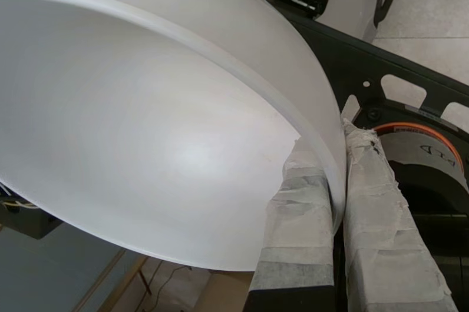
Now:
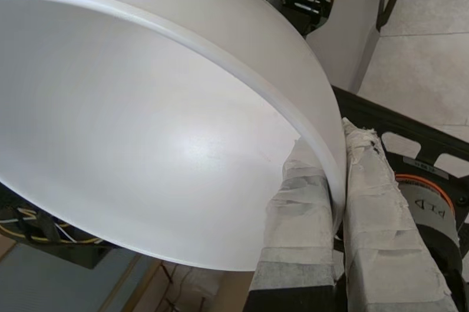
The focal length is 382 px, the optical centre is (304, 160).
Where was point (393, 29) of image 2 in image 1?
[389, 30]
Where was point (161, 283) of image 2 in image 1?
[138, 292]
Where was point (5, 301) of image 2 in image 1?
out of view
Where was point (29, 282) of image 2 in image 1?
out of view
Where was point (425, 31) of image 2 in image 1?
[422, 34]
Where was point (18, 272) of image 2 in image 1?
out of view
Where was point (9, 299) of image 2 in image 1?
out of view
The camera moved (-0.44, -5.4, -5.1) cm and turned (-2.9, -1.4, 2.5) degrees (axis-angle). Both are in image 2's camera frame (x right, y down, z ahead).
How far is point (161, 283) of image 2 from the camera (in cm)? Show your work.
Match in image 1: (138, 292)
Lens distortion: small
Without the rotation = (138, 292) rotated by (2.9, 1.4, -2.5) degrees = (157, 276)
Shift in y = 276 - 283 = -7 px, too small to triangulate
Depth by eye: about 221.1 cm
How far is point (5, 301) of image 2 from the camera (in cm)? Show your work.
Match in image 1: out of view, so can't triangulate
Depth by eye: about 158.6 cm
